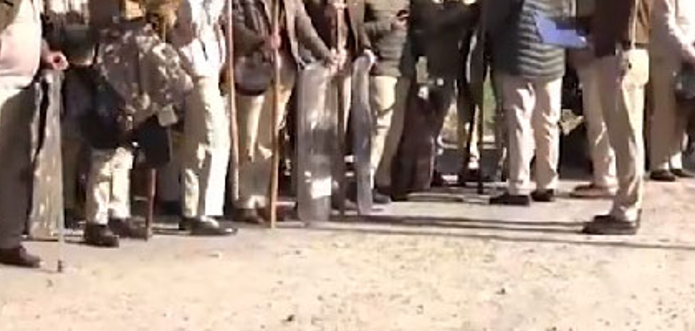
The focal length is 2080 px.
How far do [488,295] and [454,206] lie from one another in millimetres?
3553

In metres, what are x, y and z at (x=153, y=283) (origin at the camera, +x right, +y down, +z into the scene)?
(-1.08, 0.65, 11.49)

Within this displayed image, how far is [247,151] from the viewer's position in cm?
1372

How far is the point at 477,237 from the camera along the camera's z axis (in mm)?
13305

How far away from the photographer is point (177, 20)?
12519 mm

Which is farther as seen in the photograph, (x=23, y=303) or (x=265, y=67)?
(x=265, y=67)

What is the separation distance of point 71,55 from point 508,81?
11.1 feet

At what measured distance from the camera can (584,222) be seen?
45.5 ft

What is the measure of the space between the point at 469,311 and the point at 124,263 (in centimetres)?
232

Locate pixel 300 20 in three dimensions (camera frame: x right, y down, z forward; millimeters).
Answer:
(-307, -940, 13563)

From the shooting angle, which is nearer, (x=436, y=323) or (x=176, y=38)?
(x=436, y=323)

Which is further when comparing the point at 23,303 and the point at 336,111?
the point at 336,111

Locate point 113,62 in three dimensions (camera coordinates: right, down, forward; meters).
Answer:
(-1.39, -0.62, 12.34)

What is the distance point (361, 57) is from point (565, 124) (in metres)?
3.21

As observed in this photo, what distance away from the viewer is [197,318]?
416 inches

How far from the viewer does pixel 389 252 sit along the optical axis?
1267cm

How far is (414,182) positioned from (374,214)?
3.01 ft

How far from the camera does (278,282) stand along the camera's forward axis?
457 inches

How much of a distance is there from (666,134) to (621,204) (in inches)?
112

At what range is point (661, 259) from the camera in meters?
12.5

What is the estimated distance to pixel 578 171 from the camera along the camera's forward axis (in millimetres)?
16666
